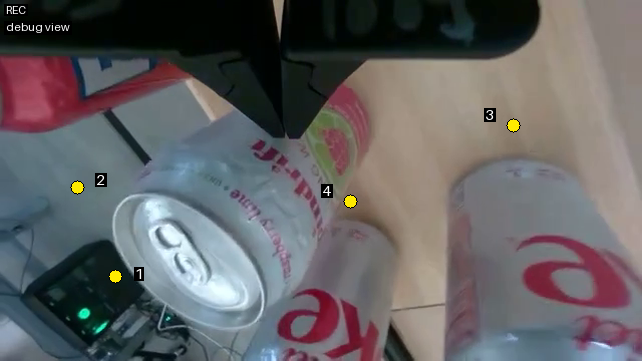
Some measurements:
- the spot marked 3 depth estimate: 159 mm
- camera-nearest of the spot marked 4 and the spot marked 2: the spot marked 4
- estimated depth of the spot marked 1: 2005 mm
